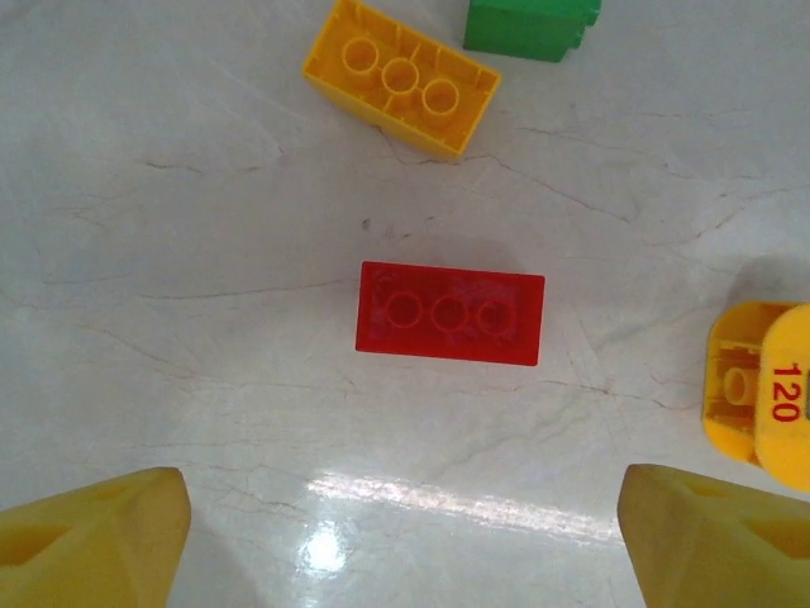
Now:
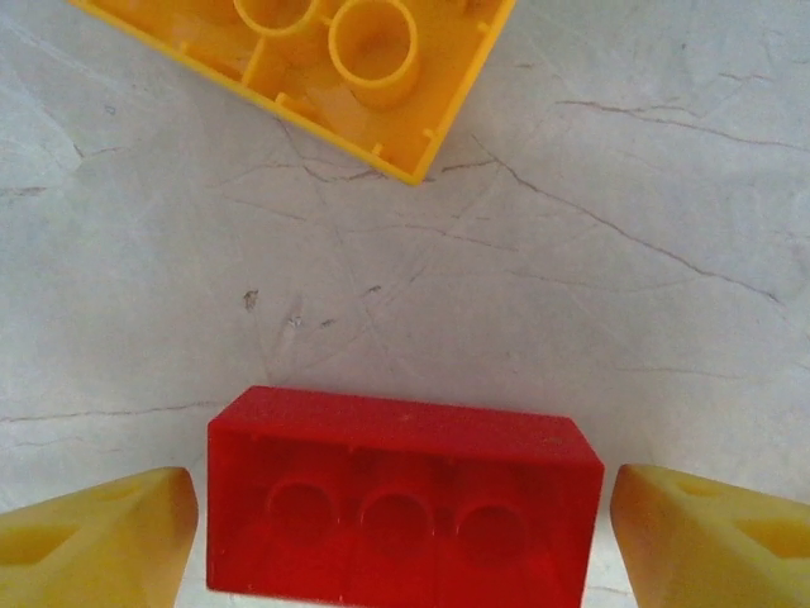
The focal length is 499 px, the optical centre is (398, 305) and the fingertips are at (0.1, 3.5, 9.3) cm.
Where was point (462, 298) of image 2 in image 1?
[475, 221]
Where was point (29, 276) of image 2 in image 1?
[250, 212]
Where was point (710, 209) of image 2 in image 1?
[592, 178]
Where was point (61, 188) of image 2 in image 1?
[269, 167]
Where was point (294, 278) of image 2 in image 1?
[389, 213]
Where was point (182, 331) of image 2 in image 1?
[328, 241]
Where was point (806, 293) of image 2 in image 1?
[639, 218]
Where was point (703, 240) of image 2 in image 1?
[589, 192]
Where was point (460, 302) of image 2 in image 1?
[473, 223]
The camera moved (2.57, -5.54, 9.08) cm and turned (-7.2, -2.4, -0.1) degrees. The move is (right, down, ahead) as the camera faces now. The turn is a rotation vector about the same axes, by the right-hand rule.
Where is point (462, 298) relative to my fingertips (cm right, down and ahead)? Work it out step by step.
Same point in image 1: (475, 221)
Lens distortion: small
Without the rotation = (475, 221) rotated by (7.2, 2.4, 0.1) degrees = (499, 154)
Parallax in y = 154 - 298 = -144 px
Pixels from centre = 154 - 305 = -151 px
Depth = (focal length * move down - pixels from centre * move ahead) / parallax = (499 * (-5.54) - (-151) * 9.08) / (-144) = (-2764.46 - (-1371.08)) / (-144) = -1393.38 / (-144) = 9.7 cm
Right of the camera = (x - centre x) * depth / focal length = (462 - 398) * 9.7 / 499 = 1.2 cm
Down from the camera = (y - centre y) * depth / focal length = (298 - 305) * 9.7 / 499 = -0.1 cm
From the fingertips = (right, down, depth) - fingertips = (1.2, -0.1, 9.7) - (0.1, 3.5, 9.3) = (1.1, -3.6, 0.4) cm
Is that point where the fingertips would close? no
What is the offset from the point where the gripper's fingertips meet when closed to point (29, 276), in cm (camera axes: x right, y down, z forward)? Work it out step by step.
Same point in image 1: (250, 212)
Lens distortion: small
Without the rotation = (250, 212) rotated by (7.2, 2.4, 0.1) degrees = (268, 146)
Parallax in x = 268 - 29 = 239 px
Pixels from centre = 268 - 398 = -130 px
Depth = (focal length * move right - pixels from centre * move ahead) / parallax = (499 * 2.57 - (-130) * 9.08) / 239 = (1282.43 - (-1180.4)) / 239 = 2462.83 / 239 = 10.3 cm
Right of the camera = (x - centre x) * depth / focal length = (29 - 398) * 10.3 / 499 = -7.6 cm
Down from the camera = (y - centre y) * depth / focal length = (276 - 305) * 10.3 / 499 = -0.6 cm
From the fingertips = (right, down, depth) - fingertips = (-7.6, -0.6, 10.3) - (0.1, 3.5, 9.3) = (-7.7, -4.1, 1.0) cm
Is that point where the fingertips would close? no
